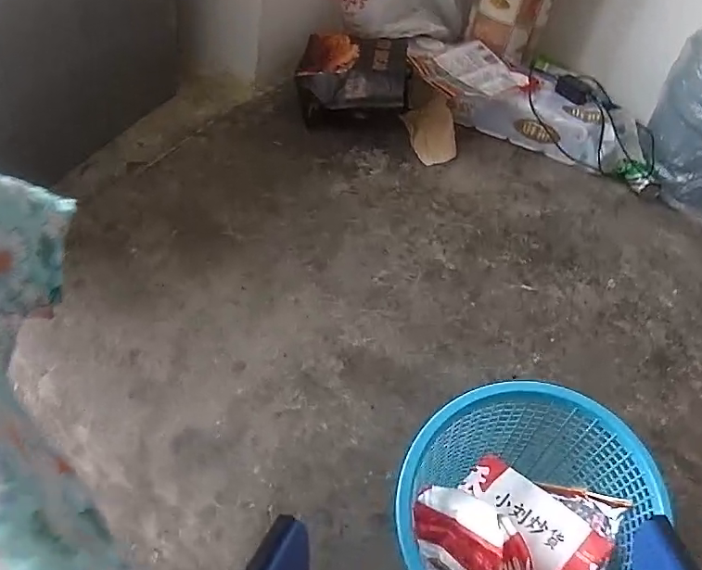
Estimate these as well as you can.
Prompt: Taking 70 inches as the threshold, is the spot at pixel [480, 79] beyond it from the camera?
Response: no

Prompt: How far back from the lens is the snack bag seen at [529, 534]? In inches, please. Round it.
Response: I'd estimate 19 inches.

